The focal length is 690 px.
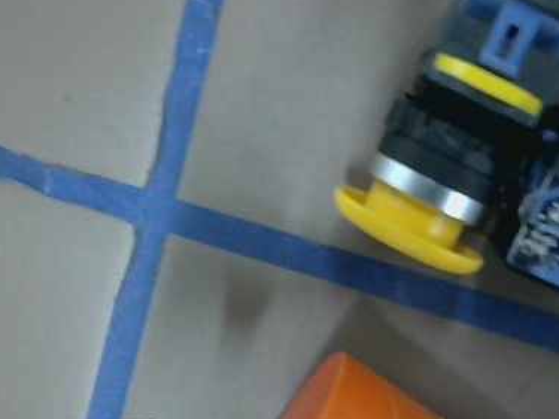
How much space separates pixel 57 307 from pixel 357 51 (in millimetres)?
112

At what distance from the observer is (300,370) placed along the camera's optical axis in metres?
0.198

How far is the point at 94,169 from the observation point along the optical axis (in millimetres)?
197

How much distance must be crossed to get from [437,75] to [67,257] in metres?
0.117

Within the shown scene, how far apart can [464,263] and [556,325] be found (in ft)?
0.162

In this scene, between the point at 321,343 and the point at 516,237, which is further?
the point at 321,343

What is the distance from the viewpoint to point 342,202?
16.2cm

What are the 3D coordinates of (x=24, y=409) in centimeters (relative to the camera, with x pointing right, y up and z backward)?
(-7.5, -5.9, -20.9)

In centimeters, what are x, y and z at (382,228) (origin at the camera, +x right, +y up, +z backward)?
(2.3, -0.4, -15.6)

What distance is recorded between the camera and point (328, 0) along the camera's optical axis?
0.599ft

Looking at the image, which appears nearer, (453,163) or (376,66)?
(453,163)

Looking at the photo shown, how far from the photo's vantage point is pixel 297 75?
0.186 meters

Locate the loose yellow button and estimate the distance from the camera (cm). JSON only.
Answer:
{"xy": [439, 172], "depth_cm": 15.3}

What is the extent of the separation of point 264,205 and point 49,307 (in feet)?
0.229

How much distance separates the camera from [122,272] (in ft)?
0.655

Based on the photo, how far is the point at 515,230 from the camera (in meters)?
0.158

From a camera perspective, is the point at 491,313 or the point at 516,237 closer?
the point at 516,237

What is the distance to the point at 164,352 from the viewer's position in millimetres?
202
